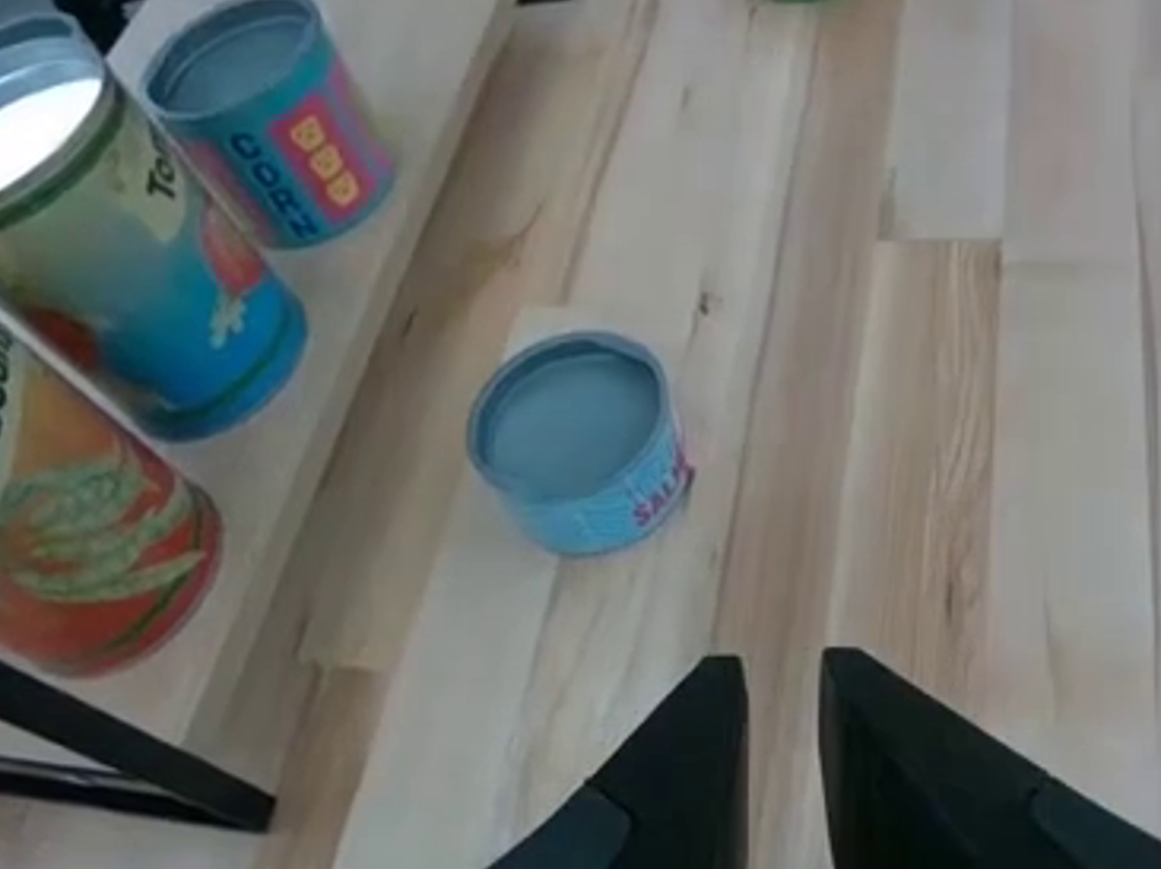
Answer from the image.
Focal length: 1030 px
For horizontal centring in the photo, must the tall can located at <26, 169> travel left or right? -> Right.
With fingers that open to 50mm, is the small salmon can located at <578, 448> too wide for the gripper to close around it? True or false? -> True.
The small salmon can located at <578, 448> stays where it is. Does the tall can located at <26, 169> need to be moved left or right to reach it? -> Right.
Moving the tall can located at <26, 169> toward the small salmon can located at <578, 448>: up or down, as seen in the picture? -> Down.
